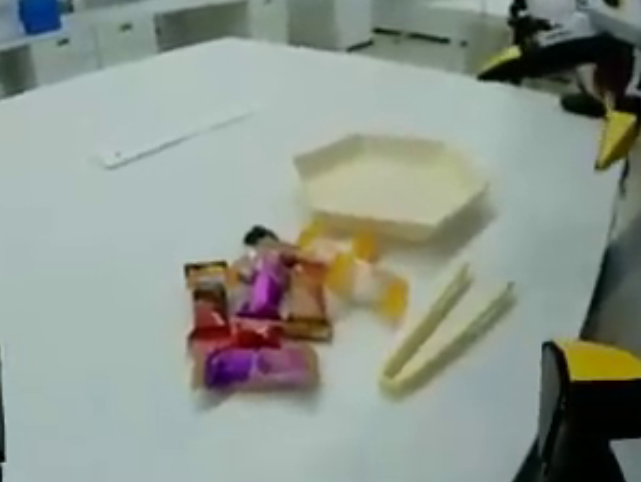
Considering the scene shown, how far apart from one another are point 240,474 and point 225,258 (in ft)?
0.721

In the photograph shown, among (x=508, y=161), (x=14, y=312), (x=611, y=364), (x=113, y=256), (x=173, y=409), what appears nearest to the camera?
(x=611, y=364)

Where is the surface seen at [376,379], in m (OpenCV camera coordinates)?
(0.040, 0.097, 0.309)

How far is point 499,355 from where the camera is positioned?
0.319 metres

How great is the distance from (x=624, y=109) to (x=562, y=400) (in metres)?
0.285

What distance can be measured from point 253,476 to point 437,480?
0.107 meters

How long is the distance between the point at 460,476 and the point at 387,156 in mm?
417

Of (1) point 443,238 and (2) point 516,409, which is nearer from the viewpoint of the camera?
(2) point 516,409

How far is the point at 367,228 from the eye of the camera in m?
0.422

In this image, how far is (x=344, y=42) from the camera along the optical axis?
4326mm

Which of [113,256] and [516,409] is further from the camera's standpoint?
[113,256]

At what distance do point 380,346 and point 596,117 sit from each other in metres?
0.683

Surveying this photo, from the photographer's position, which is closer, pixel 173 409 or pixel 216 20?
pixel 173 409

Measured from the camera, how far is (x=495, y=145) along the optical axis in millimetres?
629

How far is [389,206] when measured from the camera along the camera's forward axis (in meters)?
0.488

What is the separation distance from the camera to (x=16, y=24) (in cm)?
186.7

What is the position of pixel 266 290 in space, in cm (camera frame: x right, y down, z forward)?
(-4.1, 3.9, 35.3)

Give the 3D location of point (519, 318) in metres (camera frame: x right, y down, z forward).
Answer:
(0.163, 0.069, 0.349)

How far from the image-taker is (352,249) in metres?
0.401

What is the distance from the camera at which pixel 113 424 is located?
0.266 metres

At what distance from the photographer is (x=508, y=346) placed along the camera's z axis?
1.067ft

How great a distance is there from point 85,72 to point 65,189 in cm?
207.5

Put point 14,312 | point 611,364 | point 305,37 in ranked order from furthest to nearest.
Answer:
point 305,37
point 14,312
point 611,364
